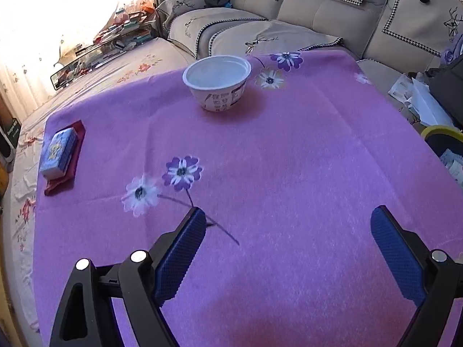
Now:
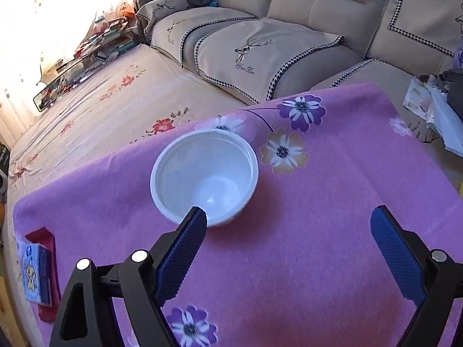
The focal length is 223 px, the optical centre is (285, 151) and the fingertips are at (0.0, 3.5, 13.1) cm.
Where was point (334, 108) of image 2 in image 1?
[309, 60]
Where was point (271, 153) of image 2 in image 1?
[262, 80]
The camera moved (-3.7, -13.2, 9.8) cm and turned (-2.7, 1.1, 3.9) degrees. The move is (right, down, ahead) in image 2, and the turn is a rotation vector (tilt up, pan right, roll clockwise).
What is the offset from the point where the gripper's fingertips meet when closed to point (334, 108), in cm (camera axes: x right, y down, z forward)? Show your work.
Match in image 1: (309, 60)
Lens distortion: too large to triangulate
Estimated depth ≈ 27.6 cm
Right of the camera ≈ 6.2 cm
Down from the camera ≈ -5.4 cm
From the fingertips = (right, down, depth) − fingertips = (6.2, -5.4, 27.6) − (0.0, 3.5, 13.1) = (6.2, -8.9, 14.5) cm
Is that point where the fingertips would close? no
